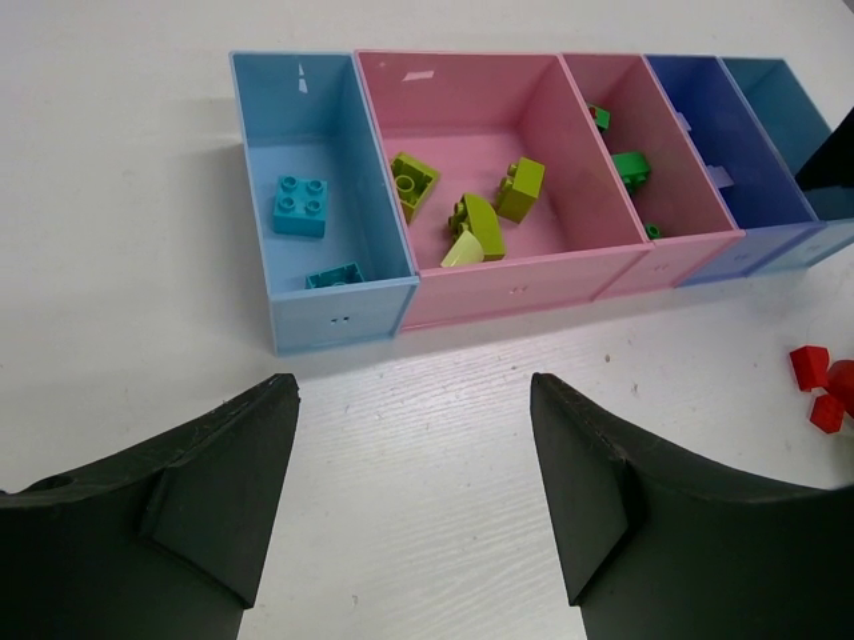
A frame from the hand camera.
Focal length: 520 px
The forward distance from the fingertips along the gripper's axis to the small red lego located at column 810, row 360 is 14 cm.
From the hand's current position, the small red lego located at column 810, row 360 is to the right.
